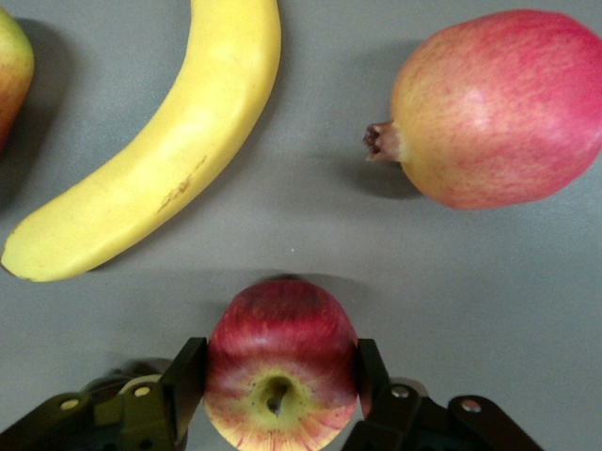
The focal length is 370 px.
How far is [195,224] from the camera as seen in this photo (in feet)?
0.64

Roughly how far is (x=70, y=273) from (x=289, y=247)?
10.5 centimetres

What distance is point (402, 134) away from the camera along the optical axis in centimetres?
13.8

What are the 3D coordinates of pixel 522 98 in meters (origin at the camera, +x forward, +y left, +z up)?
(0.111, -0.067, 0.040)

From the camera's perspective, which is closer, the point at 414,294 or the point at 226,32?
the point at 226,32

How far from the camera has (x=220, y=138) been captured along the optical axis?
15.0 cm

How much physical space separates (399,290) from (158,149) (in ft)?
0.45

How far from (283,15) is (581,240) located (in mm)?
192

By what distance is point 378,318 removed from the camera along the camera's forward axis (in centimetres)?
20.1

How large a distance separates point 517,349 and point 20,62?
11.09 inches

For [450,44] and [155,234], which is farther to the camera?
[155,234]

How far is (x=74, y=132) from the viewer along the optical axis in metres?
0.19

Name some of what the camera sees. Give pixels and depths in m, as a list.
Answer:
- apple [279,370]: 0.138 m

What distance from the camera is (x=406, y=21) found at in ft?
0.57

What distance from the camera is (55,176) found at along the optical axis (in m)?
0.19

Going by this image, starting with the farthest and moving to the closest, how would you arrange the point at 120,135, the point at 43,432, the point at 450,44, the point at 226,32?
the point at 120,135, the point at 226,32, the point at 450,44, the point at 43,432

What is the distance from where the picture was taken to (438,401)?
0.686ft

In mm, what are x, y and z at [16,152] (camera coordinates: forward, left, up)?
(189, 150, 40)
